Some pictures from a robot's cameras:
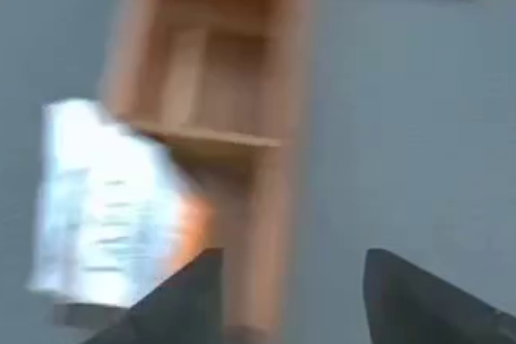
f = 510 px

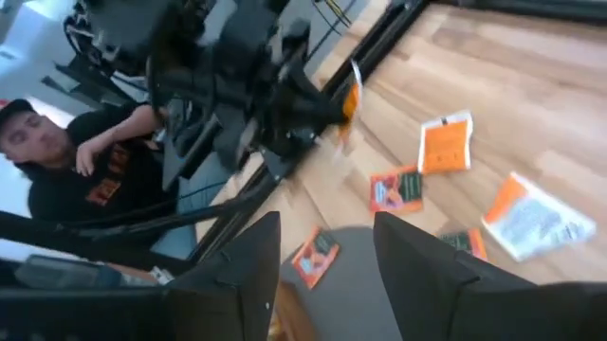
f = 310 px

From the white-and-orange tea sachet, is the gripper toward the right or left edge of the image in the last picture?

Left.

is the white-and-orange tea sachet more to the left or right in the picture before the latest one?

Left.

